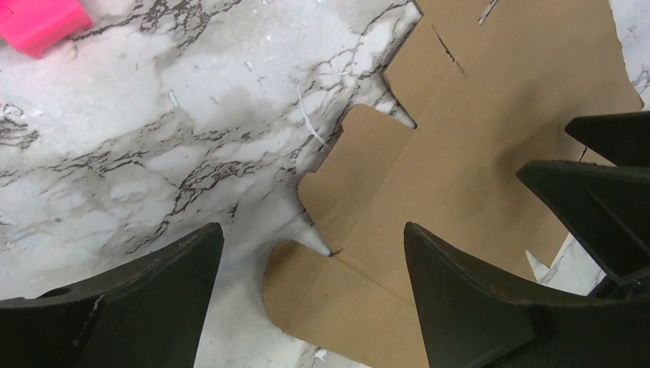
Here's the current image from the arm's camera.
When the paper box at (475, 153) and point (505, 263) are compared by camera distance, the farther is point (505, 263).
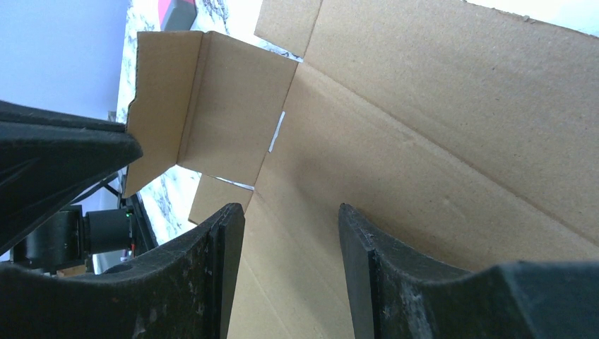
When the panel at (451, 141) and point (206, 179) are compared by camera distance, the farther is point (206, 179).
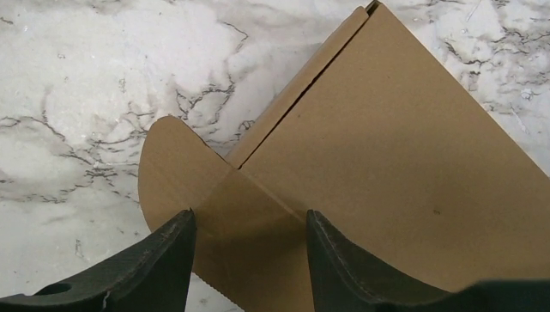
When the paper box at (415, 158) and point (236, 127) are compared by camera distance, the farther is point (236, 127).
